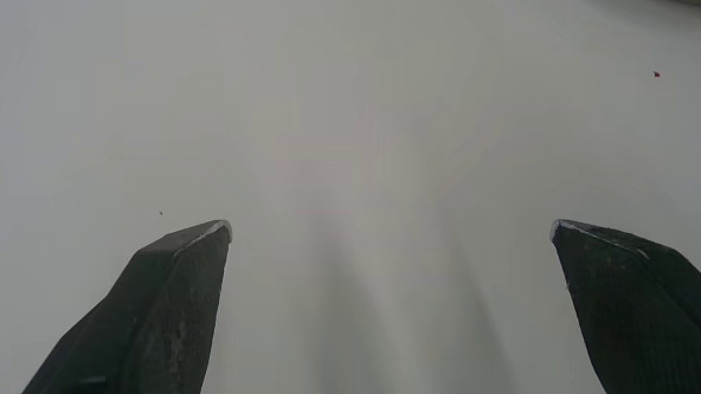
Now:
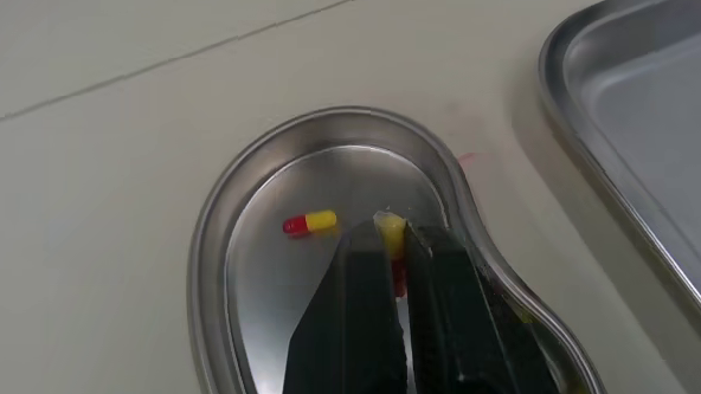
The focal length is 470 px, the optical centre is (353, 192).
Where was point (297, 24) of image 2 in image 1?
out of view
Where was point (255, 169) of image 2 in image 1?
out of view
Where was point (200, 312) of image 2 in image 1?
out of view
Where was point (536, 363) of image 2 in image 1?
on the gripper
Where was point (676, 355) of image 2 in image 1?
out of view
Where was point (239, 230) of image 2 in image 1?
out of view
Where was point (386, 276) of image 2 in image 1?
on the gripper
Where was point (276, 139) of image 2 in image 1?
out of view
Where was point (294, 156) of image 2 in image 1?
out of view
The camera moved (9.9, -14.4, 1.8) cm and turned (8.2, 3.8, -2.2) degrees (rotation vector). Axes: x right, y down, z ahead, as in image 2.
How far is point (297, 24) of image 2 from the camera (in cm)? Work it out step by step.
In image 1: out of view, so can't triangulate
Estimated depth ≈ 27.7 cm
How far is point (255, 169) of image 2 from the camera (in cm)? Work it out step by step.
In image 1: out of view, so can't triangulate
Estimated depth ≈ 21.8 cm
